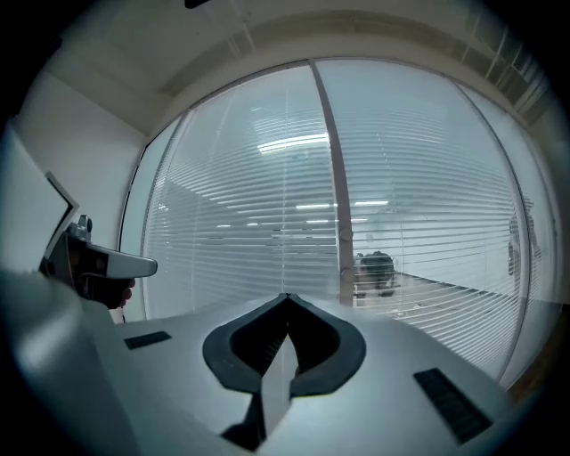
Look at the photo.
post position in the image = (338, 214)
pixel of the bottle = not in frame
